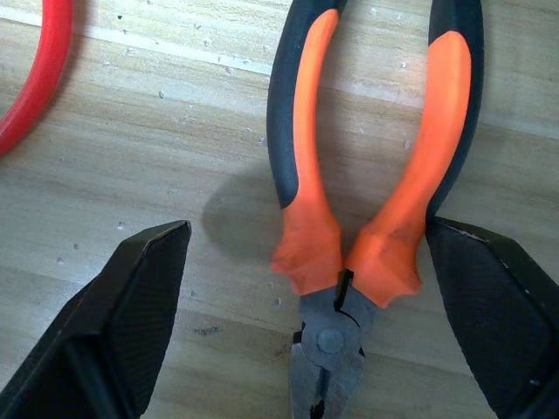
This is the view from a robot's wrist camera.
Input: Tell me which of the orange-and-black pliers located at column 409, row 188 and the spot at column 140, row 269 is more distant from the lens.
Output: the orange-and-black pliers located at column 409, row 188
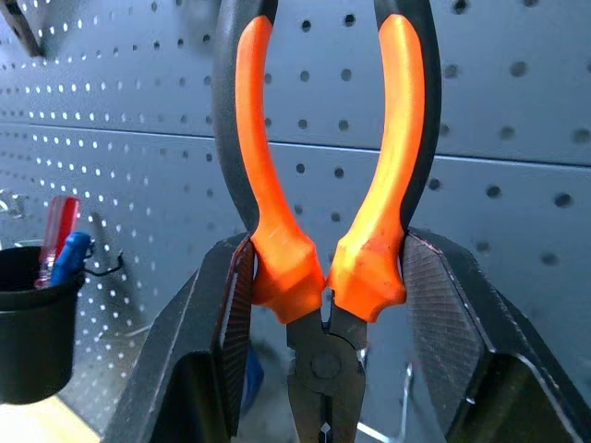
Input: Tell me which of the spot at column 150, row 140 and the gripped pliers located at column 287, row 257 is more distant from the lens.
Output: the spot at column 150, row 140
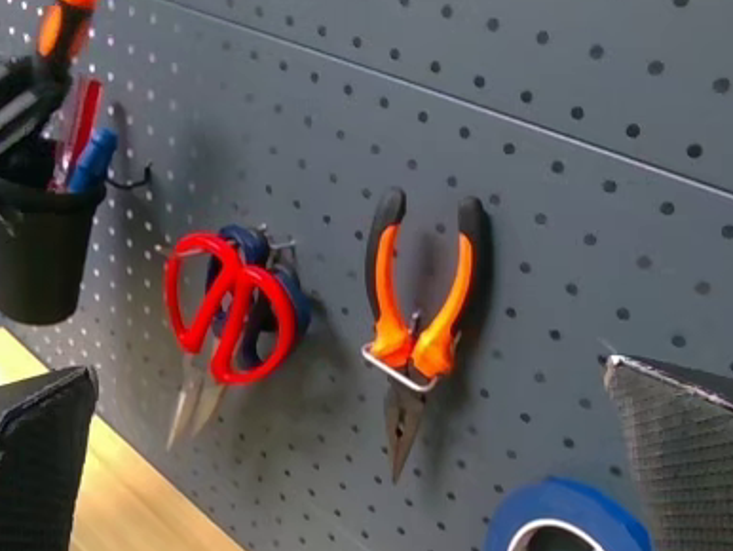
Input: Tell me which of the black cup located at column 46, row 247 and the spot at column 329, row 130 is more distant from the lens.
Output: the black cup located at column 46, row 247
